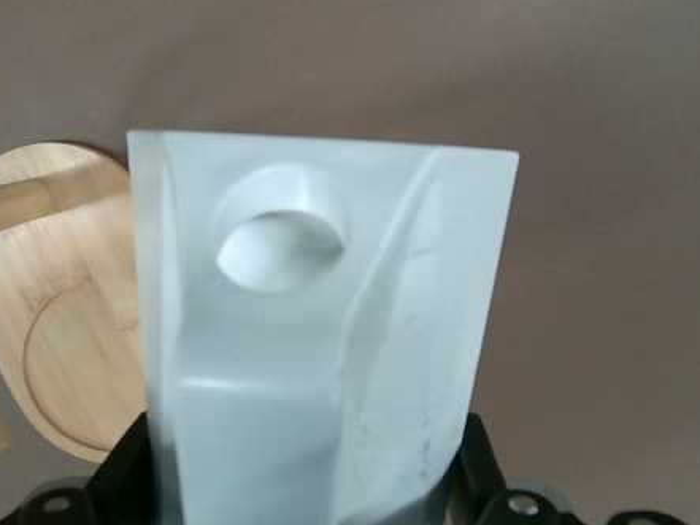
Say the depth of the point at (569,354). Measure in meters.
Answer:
~0.433 meters
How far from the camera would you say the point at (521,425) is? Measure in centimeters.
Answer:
~44.2 centimeters
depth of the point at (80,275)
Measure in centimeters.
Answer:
~38.9 centimeters
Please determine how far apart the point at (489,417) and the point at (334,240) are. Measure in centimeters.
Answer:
~35.8 centimeters
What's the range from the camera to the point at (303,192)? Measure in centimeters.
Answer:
~11.4 centimeters
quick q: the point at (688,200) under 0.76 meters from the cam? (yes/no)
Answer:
yes
